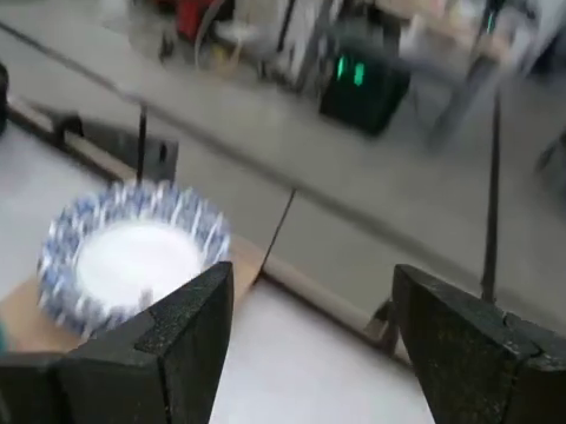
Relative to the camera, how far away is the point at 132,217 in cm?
44.7

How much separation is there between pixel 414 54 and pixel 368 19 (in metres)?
0.434

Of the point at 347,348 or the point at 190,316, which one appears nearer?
the point at 190,316

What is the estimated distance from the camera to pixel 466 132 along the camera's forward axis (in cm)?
333.5

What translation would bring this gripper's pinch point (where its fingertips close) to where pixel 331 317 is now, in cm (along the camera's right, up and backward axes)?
(5.6, -12.5, -40.8)

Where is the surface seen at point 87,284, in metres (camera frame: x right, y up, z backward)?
(-0.196, -0.073, -0.378)

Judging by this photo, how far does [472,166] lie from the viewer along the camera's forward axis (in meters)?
2.895

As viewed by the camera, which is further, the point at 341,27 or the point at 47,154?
the point at 341,27

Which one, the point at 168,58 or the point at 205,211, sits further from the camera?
the point at 168,58

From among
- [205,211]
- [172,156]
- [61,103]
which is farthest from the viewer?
[61,103]

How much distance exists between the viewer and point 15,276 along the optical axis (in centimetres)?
44.0

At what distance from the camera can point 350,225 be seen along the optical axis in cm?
200.4

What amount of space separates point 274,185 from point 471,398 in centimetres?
201.7

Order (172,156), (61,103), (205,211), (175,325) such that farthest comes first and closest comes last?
1. (61,103)
2. (172,156)
3. (205,211)
4. (175,325)

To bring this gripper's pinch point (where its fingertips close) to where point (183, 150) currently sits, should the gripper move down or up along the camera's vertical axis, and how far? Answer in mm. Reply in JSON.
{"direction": "up", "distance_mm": 358}

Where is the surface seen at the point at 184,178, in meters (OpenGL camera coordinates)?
(-0.498, 0.169, -1.916)

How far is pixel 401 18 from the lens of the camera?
2500 millimetres

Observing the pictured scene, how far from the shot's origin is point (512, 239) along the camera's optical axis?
2321 millimetres

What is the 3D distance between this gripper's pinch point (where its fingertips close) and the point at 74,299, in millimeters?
292

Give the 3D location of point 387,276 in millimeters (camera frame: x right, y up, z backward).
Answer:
(496, -306, -1803)

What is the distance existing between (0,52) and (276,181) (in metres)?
1.860

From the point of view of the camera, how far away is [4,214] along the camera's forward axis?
1.622 feet

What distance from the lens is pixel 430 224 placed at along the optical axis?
2206mm

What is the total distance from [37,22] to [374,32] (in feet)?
7.794

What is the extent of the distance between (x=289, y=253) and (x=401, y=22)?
1.814 metres

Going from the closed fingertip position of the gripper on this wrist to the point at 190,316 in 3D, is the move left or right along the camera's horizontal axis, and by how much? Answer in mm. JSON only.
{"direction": "left", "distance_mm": 28}

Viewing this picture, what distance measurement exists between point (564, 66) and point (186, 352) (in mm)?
5693
